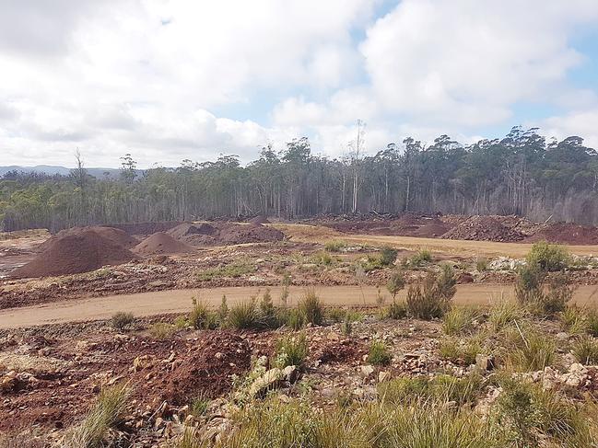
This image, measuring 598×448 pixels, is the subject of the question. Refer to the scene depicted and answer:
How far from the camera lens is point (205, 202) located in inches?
2749

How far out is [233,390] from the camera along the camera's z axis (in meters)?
5.49

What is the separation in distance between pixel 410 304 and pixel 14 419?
26.9 feet

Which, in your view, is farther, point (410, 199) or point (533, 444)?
point (410, 199)

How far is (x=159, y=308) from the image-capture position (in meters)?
13.9

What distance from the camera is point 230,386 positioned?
5.82 meters

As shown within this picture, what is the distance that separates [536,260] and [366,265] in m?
7.30

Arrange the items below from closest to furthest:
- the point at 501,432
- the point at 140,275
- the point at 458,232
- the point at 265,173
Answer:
the point at 501,432, the point at 140,275, the point at 458,232, the point at 265,173

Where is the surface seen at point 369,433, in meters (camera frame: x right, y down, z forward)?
(0.61, 1.82, 3.56)

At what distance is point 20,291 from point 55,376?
1417 cm

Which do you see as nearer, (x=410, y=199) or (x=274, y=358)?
(x=274, y=358)

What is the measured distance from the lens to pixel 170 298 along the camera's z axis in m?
15.4

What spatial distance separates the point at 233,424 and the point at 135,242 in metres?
36.9

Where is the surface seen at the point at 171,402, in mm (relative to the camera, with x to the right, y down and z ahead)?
(-1630, 2291, 5271)

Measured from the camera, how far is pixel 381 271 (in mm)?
19246

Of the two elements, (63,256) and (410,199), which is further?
(410,199)

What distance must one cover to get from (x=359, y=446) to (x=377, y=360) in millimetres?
3251

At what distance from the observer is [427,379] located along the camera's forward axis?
5.15 m

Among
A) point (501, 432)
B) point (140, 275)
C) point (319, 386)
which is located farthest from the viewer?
point (140, 275)

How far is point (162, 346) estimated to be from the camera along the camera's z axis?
8.74 m

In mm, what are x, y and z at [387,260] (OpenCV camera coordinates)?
(4468, 1864, 20777)

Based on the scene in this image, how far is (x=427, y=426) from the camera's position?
3.44 meters

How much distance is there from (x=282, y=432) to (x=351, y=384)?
227 cm
